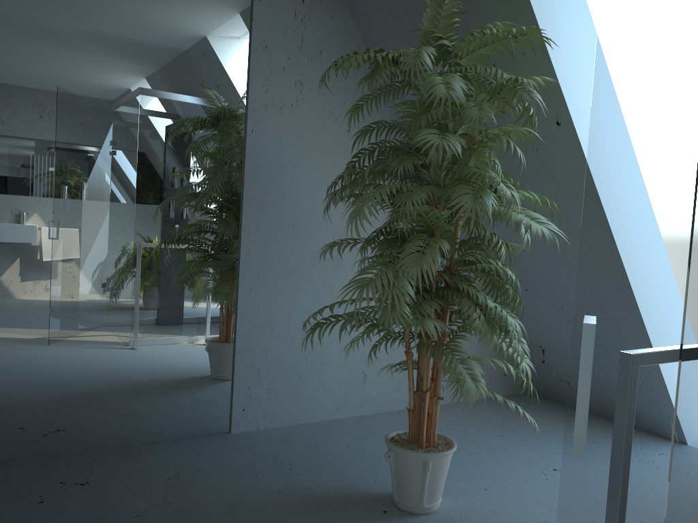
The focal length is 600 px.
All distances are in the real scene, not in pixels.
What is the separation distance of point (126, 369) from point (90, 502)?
676 mm

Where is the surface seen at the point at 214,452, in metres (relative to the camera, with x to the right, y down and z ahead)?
(-0.63, 0.89, 2.83)

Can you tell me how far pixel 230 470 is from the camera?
8.66ft

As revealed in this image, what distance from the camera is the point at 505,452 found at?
306 centimetres

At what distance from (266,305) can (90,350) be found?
862 millimetres

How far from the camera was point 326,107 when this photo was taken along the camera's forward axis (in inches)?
127

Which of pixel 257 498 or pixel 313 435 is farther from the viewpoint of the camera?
pixel 313 435

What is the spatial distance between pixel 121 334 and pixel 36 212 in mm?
646

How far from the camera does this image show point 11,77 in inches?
97.0

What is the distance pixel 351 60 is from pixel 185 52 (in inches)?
43.8

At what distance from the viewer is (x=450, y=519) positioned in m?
2.31

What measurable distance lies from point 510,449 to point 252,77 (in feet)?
7.55

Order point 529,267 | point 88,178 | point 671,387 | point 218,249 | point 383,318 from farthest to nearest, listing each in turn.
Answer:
point 529,267 → point 218,249 → point 88,178 → point 383,318 → point 671,387

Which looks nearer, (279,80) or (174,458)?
(174,458)

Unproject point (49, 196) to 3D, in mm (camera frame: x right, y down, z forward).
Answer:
(-1275, -277, 2573)

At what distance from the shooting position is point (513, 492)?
2588mm

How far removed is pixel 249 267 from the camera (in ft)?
10.1

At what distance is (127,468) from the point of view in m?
2.59

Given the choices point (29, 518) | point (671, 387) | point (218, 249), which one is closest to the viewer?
point (671, 387)

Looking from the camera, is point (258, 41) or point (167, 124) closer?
point (167, 124)

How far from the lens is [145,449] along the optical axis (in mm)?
2810

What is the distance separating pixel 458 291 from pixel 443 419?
1525mm

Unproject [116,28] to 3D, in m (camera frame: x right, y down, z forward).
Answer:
(-1.02, -1.03, 2.66)
